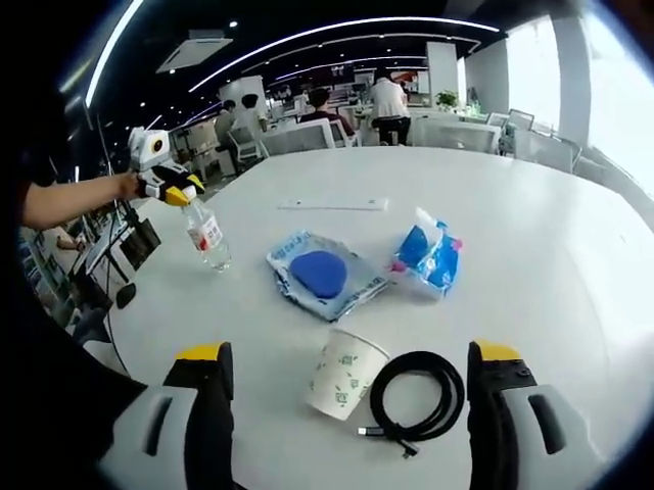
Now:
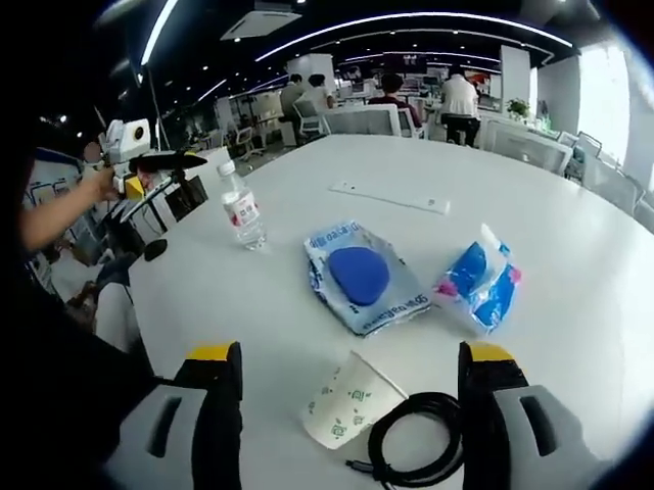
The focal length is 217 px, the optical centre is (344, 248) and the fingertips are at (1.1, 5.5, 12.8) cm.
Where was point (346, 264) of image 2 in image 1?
[308, 267]
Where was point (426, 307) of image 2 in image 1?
[384, 285]
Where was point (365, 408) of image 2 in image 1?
[357, 372]
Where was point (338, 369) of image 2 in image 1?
[324, 347]
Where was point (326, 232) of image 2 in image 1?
[284, 244]
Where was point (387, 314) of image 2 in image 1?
[352, 298]
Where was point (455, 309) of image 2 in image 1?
[409, 281]
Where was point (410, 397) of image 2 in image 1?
[394, 359]
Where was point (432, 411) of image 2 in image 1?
[419, 368]
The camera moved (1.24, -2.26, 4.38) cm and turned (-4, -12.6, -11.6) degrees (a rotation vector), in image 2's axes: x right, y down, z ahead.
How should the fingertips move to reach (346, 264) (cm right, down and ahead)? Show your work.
Match in image 1: (308, 267)
Lens distortion: small
Without the rotation = (308, 267) rotated by (4, 12.6, 11.6) degrees = (354, 249)
Shift in y = 249 − 264 = -15 px
Pixels from centre = 249 − 248 = 1 px
Depth = (focal length × move down − pixels from centre × move ahead) / shift = (217 × (-2.26) − 1 × 4.38) / (-15) = (-490.42 − 4.38) / (-15) = -494.8 / (-15) = 33.0 cm
Right of the camera = (x − centre x) × depth / focal length = (346 − 344) × 33.0 / 217 = 0.3 cm
Down from the camera = (y − centre y) × depth / focal length = (264 − 248) × 33.0 / 217 = 2.4 cm
From the fingertips = (right, down, depth) − fingertips = (0.3, 2.4, 33.0) − (1.1, 5.5, 12.8) = (-0.8, -3.1, 20.2) cm
Between the fingers? no
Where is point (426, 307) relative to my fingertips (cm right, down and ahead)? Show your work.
Match in image 1: (384, 285)
Lens distortion: too large to triangulate
Estimated depth ≈ 25.1 cm
Right of the camera ≈ 10.3 cm
Down from the camera ≈ 7.4 cm
From the fingertips = (right, down, depth) − fingertips = (10.3, 7.4, 25.1) − (1.1, 5.5, 12.8) = (9.2, 1.9, 12.3) cm
Between the fingers? no
